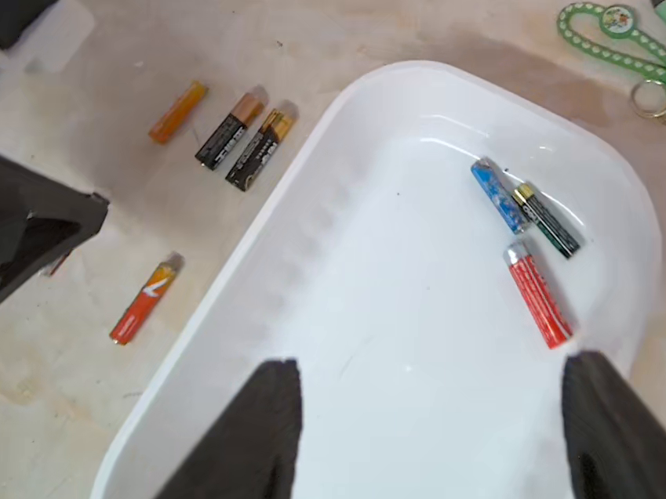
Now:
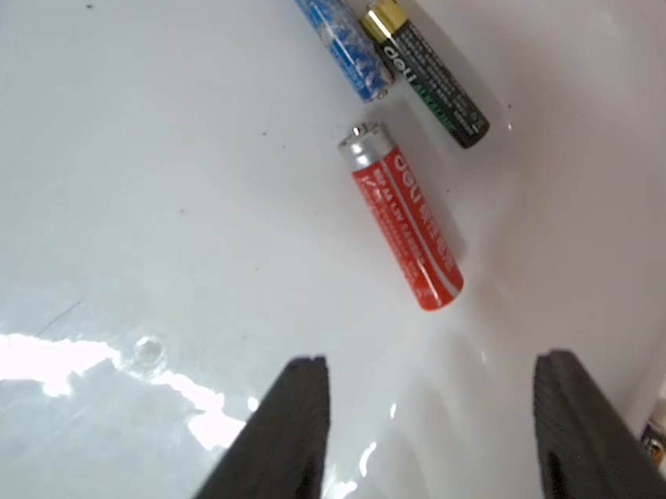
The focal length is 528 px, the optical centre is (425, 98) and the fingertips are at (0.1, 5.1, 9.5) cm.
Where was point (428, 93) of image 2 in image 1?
[544, 229]
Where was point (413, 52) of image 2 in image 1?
[537, 208]
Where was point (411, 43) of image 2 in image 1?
[535, 204]
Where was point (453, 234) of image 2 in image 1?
[565, 308]
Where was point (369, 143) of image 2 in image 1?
[517, 252]
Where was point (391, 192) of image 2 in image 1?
[528, 275]
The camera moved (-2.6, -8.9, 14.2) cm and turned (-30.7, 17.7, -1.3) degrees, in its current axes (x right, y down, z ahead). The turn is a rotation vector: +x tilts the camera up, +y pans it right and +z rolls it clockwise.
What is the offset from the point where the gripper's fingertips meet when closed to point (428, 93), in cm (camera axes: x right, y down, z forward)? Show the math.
Same point in image 1: (544, 229)
Lens distortion: small, but non-square pixels can throw off triangulation
Estimated depth ≈ 13.6 cm
Right of the camera = (x - centre x) · depth / focal length = (428 - 425) · 13.6 / 528 = 0.1 cm
Down from the camera = (y - centre y) · depth / focal length = (93 - 98) · 13.6 / 528 = -0.1 cm
Offset = (right, down, depth) - fingertips = (0.1, -0.1, 13.6) - (0.1, 5.1, 9.5) = (0.0, -5.2, 4.1) cm
Between the fingers? no
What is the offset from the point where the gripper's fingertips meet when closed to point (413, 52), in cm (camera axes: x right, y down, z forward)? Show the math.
Same point in image 1: (537, 208)
Lens distortion: small, but non-square pixels can throw off triangulation
Estimated depth ≈ 13.3 cm
Right of the camera = (x - centre x) · depth / focal length = (413 - 425) · 13.3 / 528 = -0.3 cm
Down from the camera = (y - centre y) · depth / focal length = (52 - 98) · 13.3 / 528 = -1.2 cm
Offset = (right, down, depth) - fingertips = (-0.3, -1.2, 13.3) - (0.1, 5.1, 9.5) = (-0.4, -6.3, 3.8) cm
Between the fingers? no
